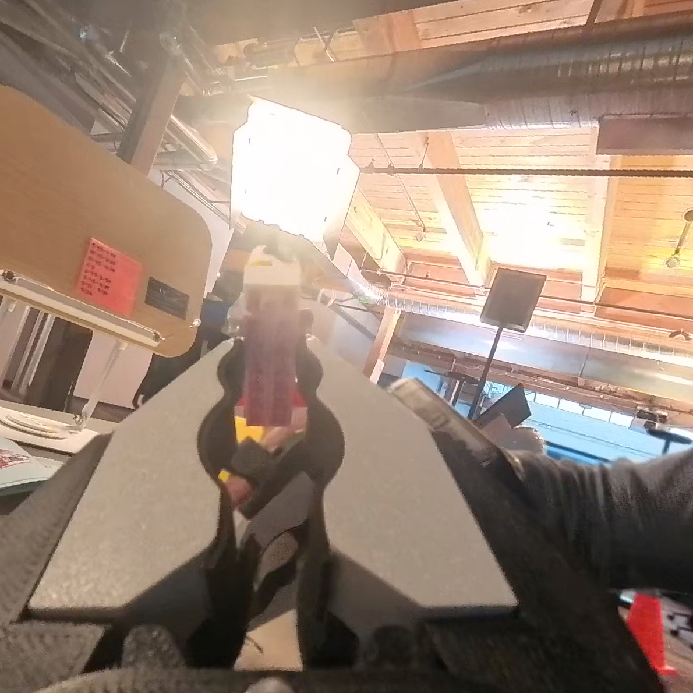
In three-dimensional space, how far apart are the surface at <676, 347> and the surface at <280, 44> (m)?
approx 4.81 m
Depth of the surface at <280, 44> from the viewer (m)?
It's roughly 3.12 m from the lens.
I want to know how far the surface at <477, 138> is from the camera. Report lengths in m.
It's roughly 4.23 m from the lens.
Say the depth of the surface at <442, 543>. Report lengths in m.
Maybe 0.07 m.
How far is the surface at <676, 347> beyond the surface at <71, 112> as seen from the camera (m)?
I'd say 1.60 m.
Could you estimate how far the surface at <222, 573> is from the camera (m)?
That's 0.07 m.
